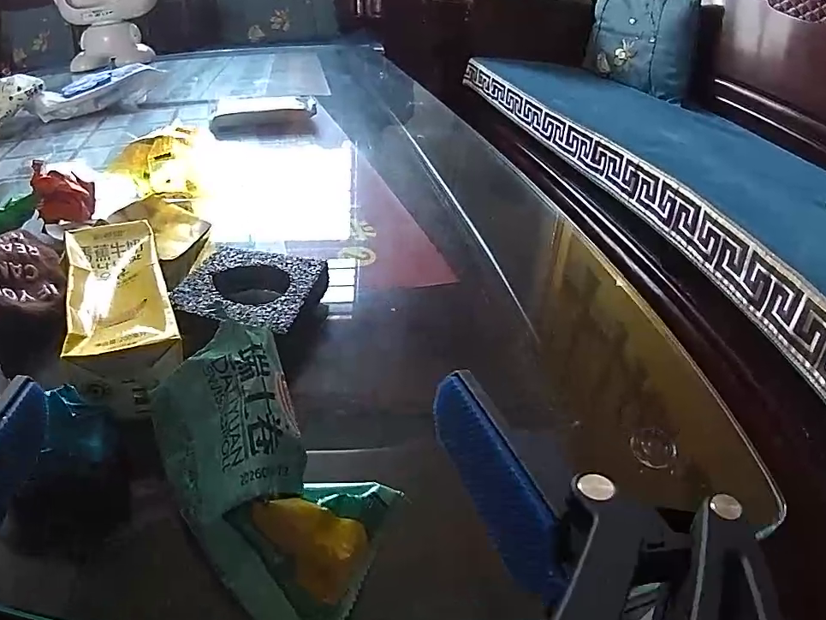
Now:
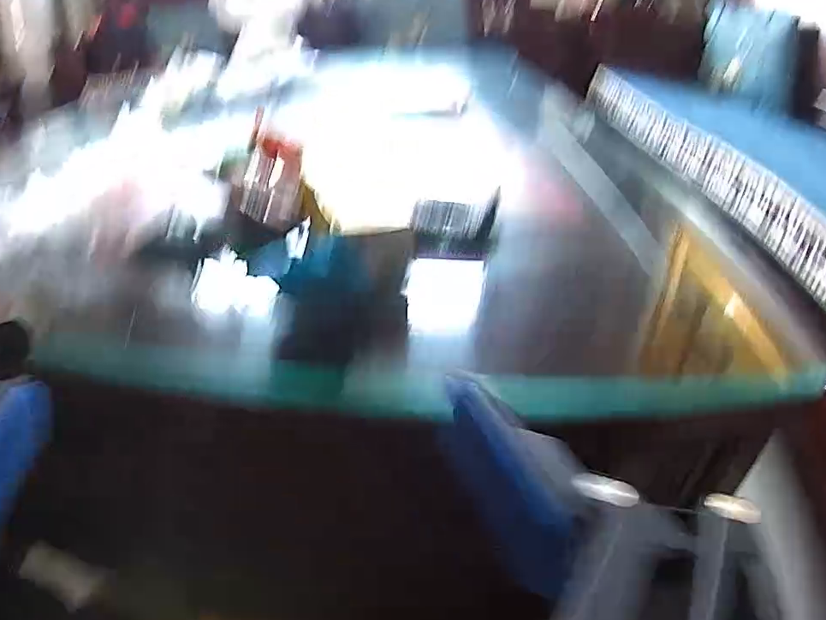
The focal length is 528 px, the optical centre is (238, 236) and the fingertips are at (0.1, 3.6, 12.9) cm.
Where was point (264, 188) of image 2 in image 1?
[21, 257]
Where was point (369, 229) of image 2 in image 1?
[119, 342]
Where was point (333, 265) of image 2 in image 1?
[52, 428]
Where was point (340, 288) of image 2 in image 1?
[65, 456]
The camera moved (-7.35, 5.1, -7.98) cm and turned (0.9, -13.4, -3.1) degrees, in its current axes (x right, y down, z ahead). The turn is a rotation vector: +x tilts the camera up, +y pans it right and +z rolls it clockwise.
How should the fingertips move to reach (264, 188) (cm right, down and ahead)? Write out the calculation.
Same point in image 1: (21, 257)
Lens distortion: too large to triangulate
Estimated depth: about 38.3 cm
Right of the camera = (x - centre x) * depth / focal length = (264 - 238) * 38.3 / 528 = 1.9 cm
Down from the camera = (y - centre y) * depth / focal length = (188 - 236) * 38.3 / 528 = -3.5 cm
Offset = (right, down, depth) - fingertips = (1.9, -3.5, 38.3) - (0.1, 3.6, 12.9) = (1.8, -7.1, 25.4) cm
If I closed now, would that point be between the fingertips? no
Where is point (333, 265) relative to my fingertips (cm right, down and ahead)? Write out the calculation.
Same point in image 1: (52, 428)
Lens distortion: too large to triangulate
Estimated depth: about 24.7 cm
Right of the camera = (x - centre x) * depth / focal length = (333 - 238) * 24.7 / 528 = 4.4 cm
Down from the camera = (y - centre y) * depth / focal length = (265 - 236) * 24.7 / 528 = 1.4 cm
Offset = (right, down, depth) - fingertips = (4.4, 1.4, 24.7) - (0.1, 3.6, 12.9) = (4.3, -2.2, 11.8) cm
If I closed now, would that point be between the fingertips? no
